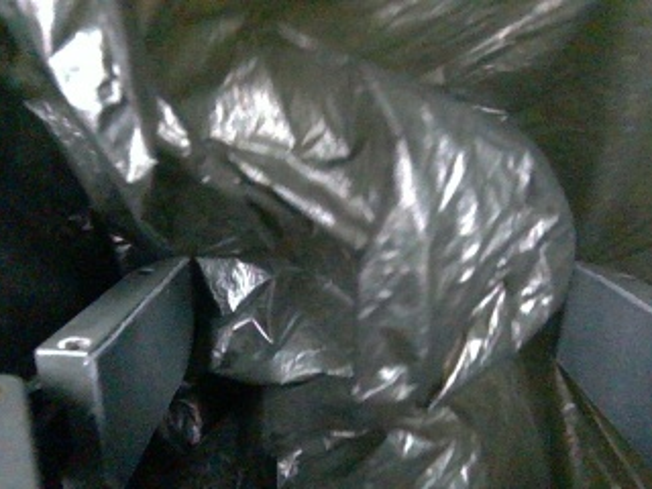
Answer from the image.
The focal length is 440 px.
The camera sees point (80, 390) at a depth of 62mm.
The camera sees point (630, 420) at a depth of 77mm.
As the crow flies, point (622, 404) to point (80, 390) is 90mm.
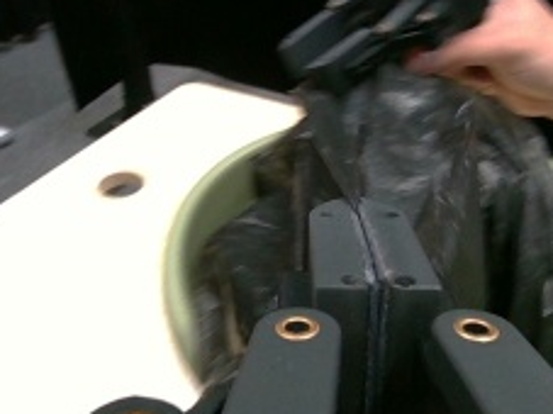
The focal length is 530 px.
The camera sees point (468, 405) at a depth of 60mm.
The camera sees point (35, 381) at a depth of 400mm.
As the crow flies, point (293, 13) to point (339, 317) is 1469mm.
